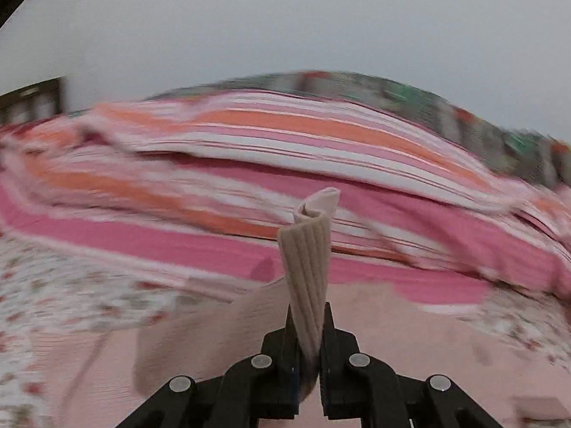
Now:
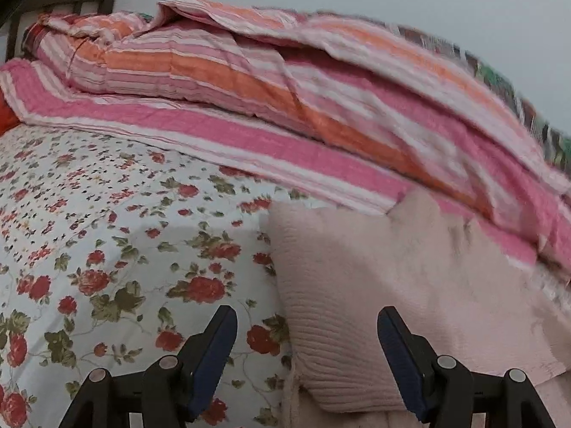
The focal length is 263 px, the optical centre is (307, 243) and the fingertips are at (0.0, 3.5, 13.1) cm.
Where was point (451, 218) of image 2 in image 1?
[345, 289]
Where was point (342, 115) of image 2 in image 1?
[225, 210]
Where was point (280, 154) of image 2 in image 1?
[188, 259]
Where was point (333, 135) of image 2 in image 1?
[226, 227]
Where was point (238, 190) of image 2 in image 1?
[147, 304]
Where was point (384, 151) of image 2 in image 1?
[272, 231]
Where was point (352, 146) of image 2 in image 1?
[247, 232]
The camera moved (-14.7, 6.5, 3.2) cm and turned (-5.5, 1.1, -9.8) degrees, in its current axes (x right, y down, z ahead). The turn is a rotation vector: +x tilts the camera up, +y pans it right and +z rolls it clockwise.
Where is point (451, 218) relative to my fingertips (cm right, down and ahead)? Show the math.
Same point in image 1: (345, 289)
Lens distortion: too large to triangulate
Estimated depth ≈ 29.9 cm
Right of the camera ≈ 18.4 cm
Down from the camera ≈ -3.2 cm
From the fingertips = (right, down, depth) - fingertips = (18.4, -3.2, 29.9) - (0.0, 3.5, 13.1) = (18.4, -6.7, 16.8) cm
Is that point where the fingertips would close? no
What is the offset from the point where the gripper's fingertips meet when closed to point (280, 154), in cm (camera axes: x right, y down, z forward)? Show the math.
Same point in image 1: (188, 259)
Lens distortion: too large to triangulate
Estimated depth ≈ 30.0 cm
Right of the camera ≈ -3.2 cm
Down from the camera ≈ -10.7 cm
From the fingertips = (right, down, depth) - fingertips = (-3.2, -10.7, 30.0) - (0.0, 3.5, 13.1) = (-3.2, -14.2, 16.9) cm
Is that point where the fingertips would close? no
